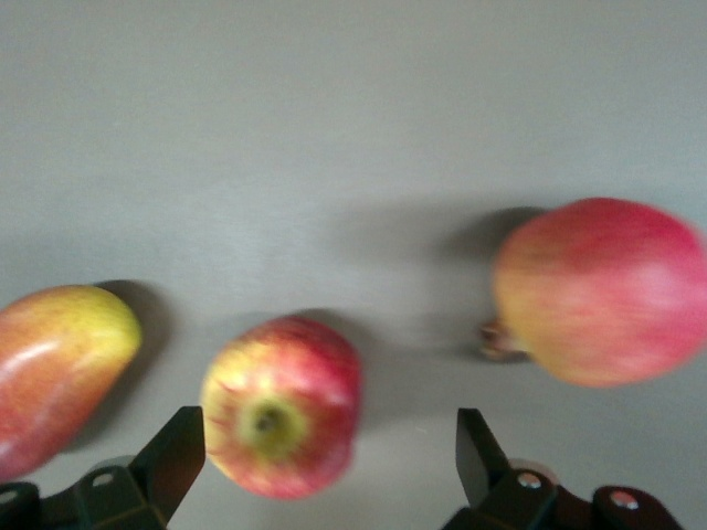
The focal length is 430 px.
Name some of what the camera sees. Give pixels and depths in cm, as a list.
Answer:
- pinkish-red round fruit (602, 293): 14.3 cm
- red-yellow mango (55, 371): 18.7 cm

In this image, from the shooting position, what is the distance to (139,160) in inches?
8.90

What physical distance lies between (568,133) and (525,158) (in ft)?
0.078

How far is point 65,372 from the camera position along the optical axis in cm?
18.9

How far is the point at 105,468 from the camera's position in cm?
10.8

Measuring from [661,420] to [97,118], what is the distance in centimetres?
33.2

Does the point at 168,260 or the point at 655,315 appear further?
the point at 168,260

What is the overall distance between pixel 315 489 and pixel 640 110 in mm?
227

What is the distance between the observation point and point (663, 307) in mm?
142

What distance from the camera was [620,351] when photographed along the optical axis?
0.147 meters

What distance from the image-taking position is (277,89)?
0.218 m

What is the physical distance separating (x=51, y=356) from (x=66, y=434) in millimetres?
44

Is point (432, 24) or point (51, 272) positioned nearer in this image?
point (432, 24)

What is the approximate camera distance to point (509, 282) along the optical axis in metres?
0.167

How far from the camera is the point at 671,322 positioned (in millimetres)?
143

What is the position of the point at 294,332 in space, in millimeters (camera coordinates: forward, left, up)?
(176, 26, -26)

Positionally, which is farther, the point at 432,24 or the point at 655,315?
the point at 432,24

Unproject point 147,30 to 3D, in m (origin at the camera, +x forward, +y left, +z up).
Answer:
(0.221, 0.109, 0.125)
